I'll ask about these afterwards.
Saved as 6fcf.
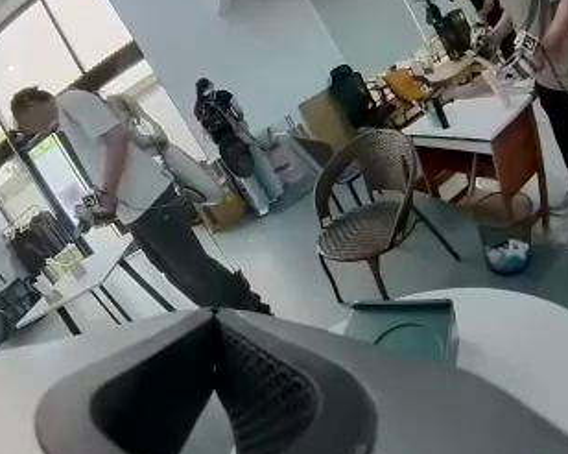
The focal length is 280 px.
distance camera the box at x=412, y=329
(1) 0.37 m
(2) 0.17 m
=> 1
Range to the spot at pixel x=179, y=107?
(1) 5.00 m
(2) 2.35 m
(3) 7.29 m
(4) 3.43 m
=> 4
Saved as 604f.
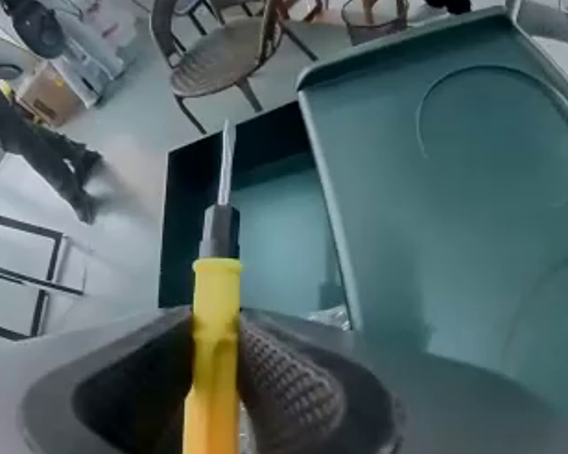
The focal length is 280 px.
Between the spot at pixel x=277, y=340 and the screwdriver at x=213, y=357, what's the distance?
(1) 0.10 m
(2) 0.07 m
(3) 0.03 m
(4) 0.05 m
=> 3
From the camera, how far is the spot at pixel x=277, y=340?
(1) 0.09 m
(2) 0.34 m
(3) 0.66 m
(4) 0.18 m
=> 1
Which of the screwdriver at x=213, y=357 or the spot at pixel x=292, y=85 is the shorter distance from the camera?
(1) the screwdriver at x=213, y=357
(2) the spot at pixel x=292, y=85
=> 1
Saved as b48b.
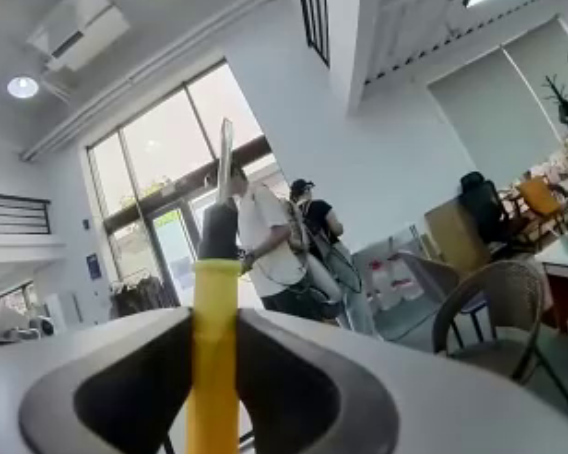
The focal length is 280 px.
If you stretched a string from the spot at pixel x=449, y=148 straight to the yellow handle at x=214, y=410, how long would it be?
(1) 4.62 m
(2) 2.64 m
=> 1
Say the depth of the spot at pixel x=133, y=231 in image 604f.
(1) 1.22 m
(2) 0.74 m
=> 1
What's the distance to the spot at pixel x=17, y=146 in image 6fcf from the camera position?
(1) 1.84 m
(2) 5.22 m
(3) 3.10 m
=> 3
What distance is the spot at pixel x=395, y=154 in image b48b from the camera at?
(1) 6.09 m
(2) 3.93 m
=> 2
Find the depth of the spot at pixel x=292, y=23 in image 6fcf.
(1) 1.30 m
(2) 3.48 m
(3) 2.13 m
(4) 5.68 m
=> 2
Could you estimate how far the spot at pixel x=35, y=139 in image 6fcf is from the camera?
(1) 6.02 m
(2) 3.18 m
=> 2
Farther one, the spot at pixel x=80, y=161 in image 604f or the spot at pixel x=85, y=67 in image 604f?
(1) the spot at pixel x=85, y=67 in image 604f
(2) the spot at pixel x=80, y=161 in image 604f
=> 1
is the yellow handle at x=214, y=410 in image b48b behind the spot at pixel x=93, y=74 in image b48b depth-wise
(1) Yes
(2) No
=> 2
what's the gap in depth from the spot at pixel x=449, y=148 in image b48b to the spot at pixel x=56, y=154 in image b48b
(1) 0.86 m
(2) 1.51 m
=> 1
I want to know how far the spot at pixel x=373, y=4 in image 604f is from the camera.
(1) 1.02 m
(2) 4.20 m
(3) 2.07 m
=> 1
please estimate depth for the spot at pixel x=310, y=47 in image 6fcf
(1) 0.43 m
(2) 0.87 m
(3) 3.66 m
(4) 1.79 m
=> 3
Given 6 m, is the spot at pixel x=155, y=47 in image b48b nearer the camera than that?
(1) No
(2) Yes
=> 2
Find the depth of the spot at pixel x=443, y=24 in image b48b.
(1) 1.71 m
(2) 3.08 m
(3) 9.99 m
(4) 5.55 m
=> 2
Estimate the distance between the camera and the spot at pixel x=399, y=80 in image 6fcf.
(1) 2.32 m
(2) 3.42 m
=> 2
